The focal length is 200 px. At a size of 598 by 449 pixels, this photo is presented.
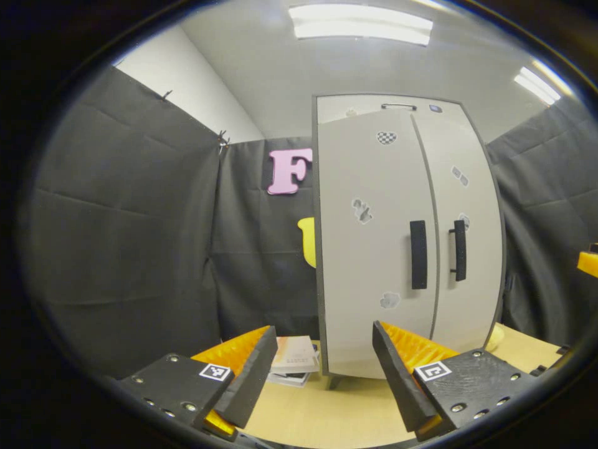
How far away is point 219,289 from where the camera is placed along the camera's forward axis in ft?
3.484

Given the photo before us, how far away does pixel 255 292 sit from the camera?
1.076 metres

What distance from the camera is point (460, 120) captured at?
403mm

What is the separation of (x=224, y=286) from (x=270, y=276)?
291 mm

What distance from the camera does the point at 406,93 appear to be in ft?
1.656

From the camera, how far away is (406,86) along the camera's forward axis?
5.336 feet

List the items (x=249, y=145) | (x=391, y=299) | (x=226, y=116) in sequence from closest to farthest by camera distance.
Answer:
1. (x=391, y=299)
2. (x=249, y=145)
3. (x=226, y=116)

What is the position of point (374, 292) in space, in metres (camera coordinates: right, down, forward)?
(0.166, 0.172, 0.397)

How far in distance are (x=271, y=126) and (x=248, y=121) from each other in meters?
0.474

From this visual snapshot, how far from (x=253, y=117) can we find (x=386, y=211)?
2871 mm

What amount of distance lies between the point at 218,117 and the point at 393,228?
2084 millimetres

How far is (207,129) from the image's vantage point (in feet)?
3.808

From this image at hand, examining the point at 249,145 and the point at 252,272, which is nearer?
the point at 252,272

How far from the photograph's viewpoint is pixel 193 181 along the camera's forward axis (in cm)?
105.4

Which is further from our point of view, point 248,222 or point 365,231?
point 248,222

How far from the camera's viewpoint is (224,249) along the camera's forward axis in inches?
44.37

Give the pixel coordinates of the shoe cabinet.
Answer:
(407, 237)

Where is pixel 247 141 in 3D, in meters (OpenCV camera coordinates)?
(-0.394, -0.689, 1.330)
